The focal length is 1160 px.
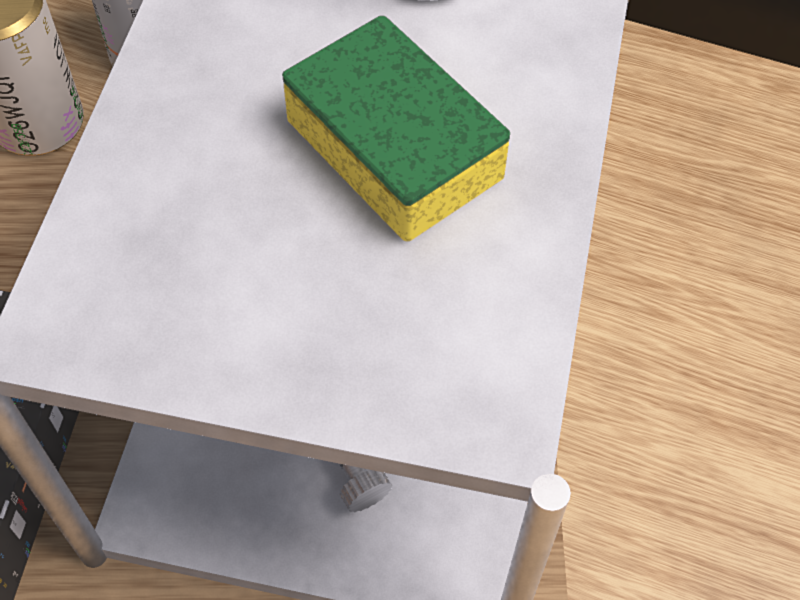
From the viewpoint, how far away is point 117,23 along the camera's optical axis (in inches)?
31.70

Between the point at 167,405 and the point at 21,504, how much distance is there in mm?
225

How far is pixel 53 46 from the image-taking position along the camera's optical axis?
76.6cm

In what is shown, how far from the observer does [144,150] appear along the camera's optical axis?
0.541m

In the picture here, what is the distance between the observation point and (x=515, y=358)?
0.486 metres

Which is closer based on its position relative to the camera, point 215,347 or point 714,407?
point 215,347

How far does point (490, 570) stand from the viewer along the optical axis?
65.9 centimetres

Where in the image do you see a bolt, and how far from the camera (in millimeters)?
(363, 487), 653 millimeters

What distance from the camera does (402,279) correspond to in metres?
0.506

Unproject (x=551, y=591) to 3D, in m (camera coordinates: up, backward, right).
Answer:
(-0.168, -0.668, 0.087)

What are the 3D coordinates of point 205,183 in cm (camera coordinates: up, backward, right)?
(5.3, -53.2, -8.9)

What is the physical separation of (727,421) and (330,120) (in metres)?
0.354

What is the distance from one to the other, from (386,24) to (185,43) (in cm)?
10.7

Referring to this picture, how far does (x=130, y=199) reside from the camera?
0.527 metres

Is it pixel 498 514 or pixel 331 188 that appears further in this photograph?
pixel 498 514

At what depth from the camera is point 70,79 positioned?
0.805 meters

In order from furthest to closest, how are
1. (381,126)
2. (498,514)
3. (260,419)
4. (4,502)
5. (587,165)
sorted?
(498,514), (4,502), (587,165), (381,126), (260,419)

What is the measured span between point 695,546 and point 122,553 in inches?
13.09
